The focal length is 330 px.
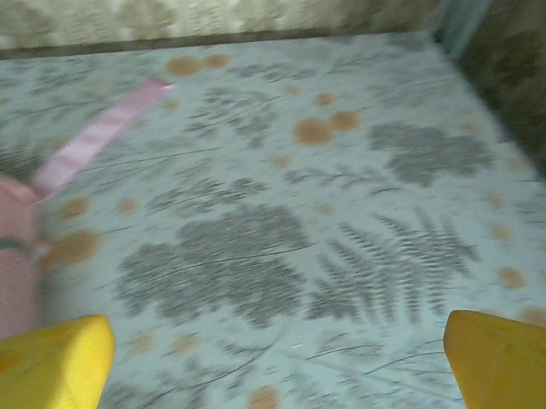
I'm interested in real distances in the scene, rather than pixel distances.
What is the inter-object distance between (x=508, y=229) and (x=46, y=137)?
449mm

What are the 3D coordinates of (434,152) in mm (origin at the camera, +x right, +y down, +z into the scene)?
(166, -54, 345)

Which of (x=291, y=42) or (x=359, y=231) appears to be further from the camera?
(x=291, y=42)

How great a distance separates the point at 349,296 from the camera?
25.7 cm

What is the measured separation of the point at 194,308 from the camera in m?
0.247

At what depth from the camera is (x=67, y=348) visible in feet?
0.246

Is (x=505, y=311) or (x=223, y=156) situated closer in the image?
(x=505, y=311)

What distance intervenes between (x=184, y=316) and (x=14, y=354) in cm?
18.0

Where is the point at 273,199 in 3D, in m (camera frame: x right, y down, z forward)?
(-0.002, -0.004, 0.302)

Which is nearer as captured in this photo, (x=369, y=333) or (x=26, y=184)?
(x=369, y=333)

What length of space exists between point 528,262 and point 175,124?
0.353 m

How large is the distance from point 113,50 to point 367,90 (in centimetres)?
32.1

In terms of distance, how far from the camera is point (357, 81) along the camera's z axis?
40.2 centimetres

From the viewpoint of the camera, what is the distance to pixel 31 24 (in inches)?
15.22

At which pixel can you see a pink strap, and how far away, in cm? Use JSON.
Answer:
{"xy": [96, 137], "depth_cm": 33.0}

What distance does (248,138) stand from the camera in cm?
34.1

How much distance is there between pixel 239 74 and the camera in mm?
396

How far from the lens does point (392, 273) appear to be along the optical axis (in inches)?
10.61
